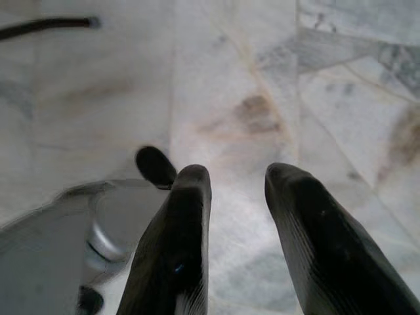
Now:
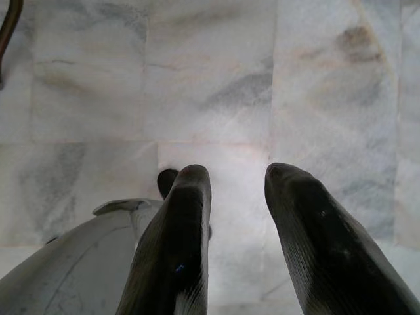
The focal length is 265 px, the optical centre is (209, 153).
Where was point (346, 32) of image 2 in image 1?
[244, 102]
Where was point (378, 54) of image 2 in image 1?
[278, 124]
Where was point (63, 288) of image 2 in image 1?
out of view
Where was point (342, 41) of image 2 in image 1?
[240, 111]
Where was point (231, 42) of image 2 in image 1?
[125, 118]
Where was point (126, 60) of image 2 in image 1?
[11, 141]
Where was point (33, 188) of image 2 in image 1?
out of view
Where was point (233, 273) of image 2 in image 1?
out of view
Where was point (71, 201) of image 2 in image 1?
out of view
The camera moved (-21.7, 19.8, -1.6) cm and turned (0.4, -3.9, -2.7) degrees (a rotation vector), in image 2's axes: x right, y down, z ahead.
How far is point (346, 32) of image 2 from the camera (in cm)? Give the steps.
Match in image 1: (244, 102)
Lens distortion: small
With the camera's turn undone = (244, 102) rotated by (-0.4, 3.9, 2.7) degrees = (265, 105)
Disparity in x = 265 - 346 = -81 px
Pixels from centre = 265 - 209 = 56 px
Depth = (focal length × move right - pixels from centre × move ahead) / disparity = (265 × (-21.7) - 56 × (-1.6)) / (-81) = (-5750.5 - (-89.6)) / (-81) = -5660.9 / (-81) = 69.9 cm
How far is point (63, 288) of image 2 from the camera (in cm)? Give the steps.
Match in image 1: out of view, so can't triangulate
Estimated depth ≈ 13.8 cm
